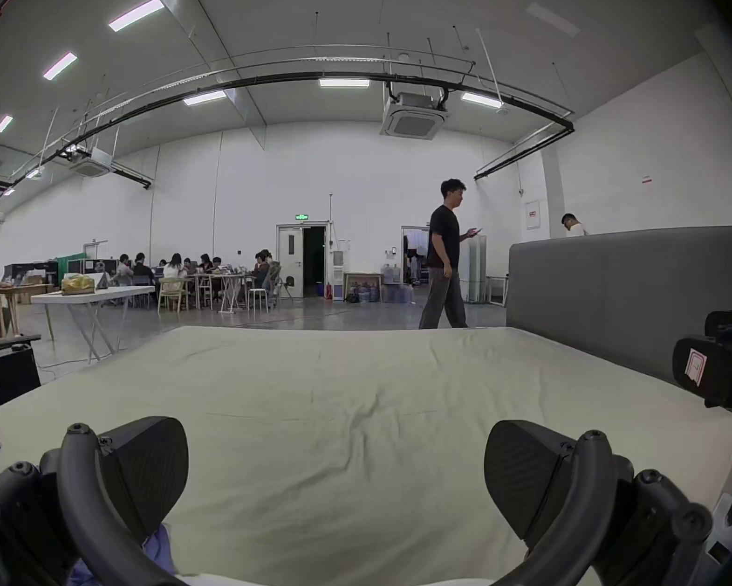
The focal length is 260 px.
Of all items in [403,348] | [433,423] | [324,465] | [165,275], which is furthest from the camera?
[165,275]

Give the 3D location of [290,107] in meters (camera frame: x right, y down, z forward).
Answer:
(-1.981, -5.182, 6.012)

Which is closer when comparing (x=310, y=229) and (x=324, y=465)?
(x=324, y=465)

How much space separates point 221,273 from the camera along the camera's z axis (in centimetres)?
473.4

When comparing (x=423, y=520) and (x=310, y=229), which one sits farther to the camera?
(x=310, y=229)

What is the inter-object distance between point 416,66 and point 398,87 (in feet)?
3.241

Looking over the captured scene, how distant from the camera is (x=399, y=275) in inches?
286.72

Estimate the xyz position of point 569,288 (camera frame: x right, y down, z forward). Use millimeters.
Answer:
(947, -20, 1007)

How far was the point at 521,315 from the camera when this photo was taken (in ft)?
4.522

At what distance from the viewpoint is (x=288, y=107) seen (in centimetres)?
600.5

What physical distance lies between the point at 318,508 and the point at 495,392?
0.551 meters

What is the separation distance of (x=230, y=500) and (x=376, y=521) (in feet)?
0.671

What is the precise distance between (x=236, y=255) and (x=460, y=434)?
25.519 feet

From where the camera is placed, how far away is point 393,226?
757.1cm

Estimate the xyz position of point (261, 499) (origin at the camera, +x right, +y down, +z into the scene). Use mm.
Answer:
(-141, 296, 281)

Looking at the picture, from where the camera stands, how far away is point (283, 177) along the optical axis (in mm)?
7005

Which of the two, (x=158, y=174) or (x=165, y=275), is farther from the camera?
(x=158, y=174)

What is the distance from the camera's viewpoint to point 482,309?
237.39 inches

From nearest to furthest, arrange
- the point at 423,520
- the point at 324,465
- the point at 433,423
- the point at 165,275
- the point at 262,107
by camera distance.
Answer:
the point at 423,520
the point at 324,465
the point at 433,423
the point at 165,275
the point at 262,107

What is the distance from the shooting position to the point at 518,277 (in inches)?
55.19

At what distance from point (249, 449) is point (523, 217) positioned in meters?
9.903

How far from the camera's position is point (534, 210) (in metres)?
7.385

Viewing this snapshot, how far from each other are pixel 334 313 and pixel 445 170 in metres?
5.824
